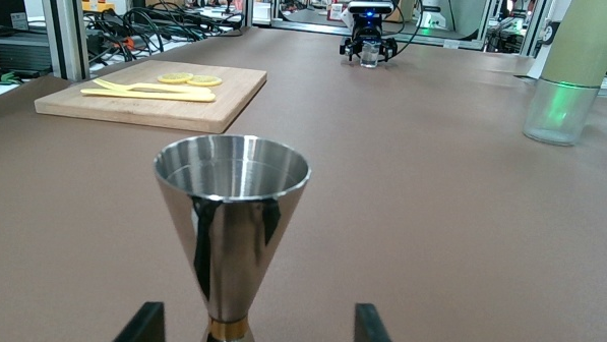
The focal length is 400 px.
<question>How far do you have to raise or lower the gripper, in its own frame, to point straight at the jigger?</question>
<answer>up 56 mm</answer>
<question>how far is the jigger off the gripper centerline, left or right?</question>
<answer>left 9 mm</answer>
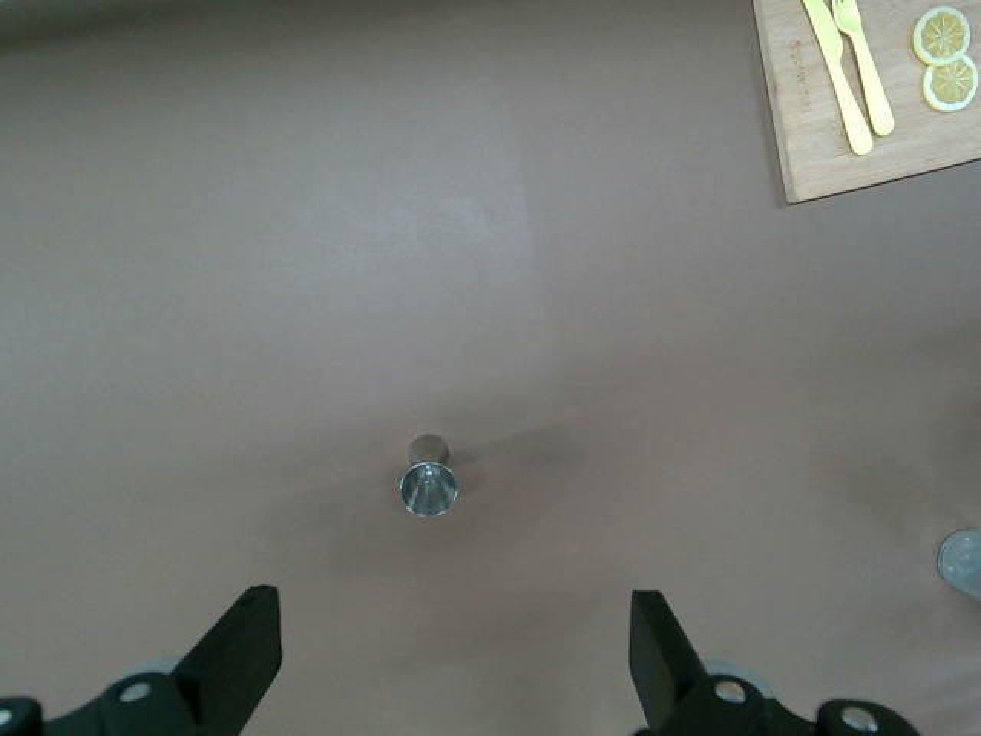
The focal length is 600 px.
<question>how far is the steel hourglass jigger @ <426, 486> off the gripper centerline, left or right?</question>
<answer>left 48 mm</answer>
